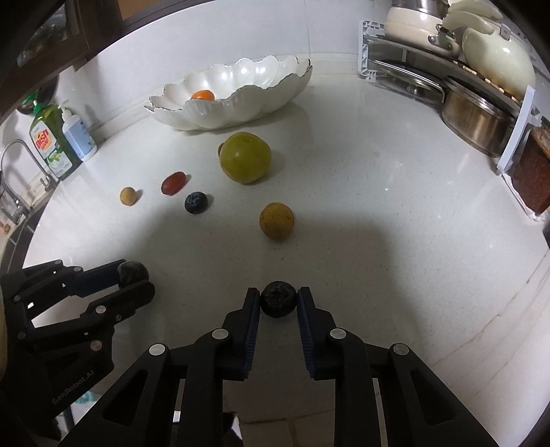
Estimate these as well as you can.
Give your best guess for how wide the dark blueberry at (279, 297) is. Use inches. ~0.9 in.
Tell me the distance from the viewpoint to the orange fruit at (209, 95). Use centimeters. ~29.7 cm.
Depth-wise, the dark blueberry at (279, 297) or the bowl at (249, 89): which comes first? The dark blueberry.
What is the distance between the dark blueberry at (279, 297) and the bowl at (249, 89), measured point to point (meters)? ~0.216 m.
